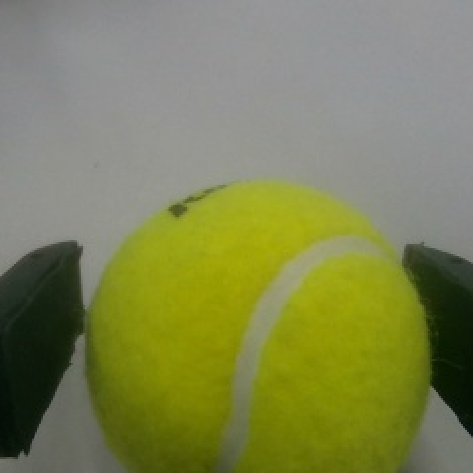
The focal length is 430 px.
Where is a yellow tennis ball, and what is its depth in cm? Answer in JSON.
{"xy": [259, 363], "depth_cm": 6.1}
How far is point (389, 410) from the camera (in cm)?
6.8
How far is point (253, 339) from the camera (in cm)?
6.2
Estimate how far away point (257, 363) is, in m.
0.06
